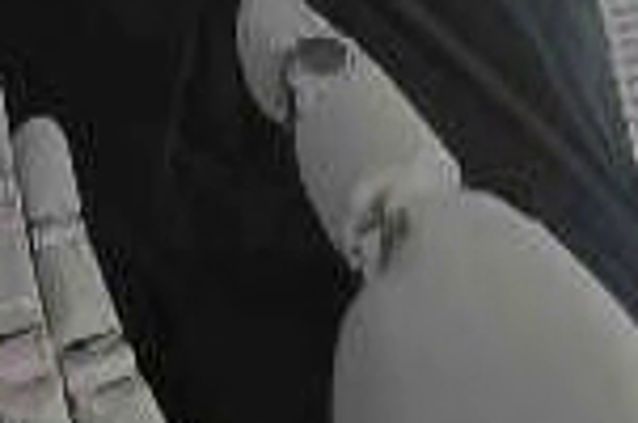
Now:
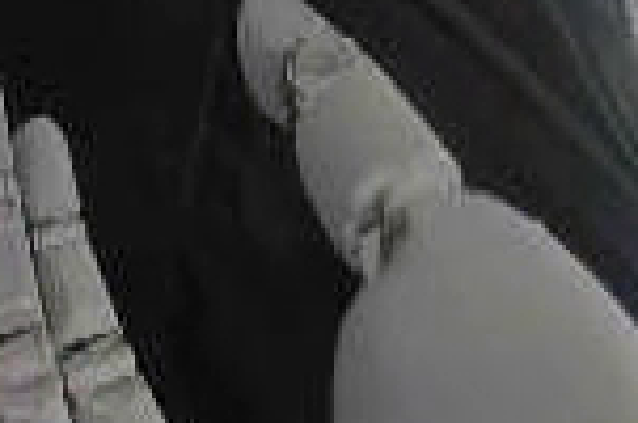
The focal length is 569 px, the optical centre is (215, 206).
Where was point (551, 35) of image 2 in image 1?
[526, 46]
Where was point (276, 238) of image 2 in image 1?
[246, 252]
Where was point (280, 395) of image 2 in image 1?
[251, 410]
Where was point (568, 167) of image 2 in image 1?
[543, 177]
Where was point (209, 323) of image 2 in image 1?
[177, 338]
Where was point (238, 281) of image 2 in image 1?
[207, 295]
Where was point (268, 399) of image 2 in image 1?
[238, 415]
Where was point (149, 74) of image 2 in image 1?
[118, 85]
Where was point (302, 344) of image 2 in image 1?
[272, 359]
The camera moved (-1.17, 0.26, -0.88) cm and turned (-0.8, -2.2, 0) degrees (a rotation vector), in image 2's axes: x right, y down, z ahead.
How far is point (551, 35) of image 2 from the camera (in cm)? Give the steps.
In image 1: (526, 46)
Lens distortion: too large to triangulate
Estimated depth ≈ 134.9 cm
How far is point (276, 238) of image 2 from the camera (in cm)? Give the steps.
In image 1: (246, 252)
Lens distortion: too large to triangulate
Estimated depth ≈ 74.1 cm
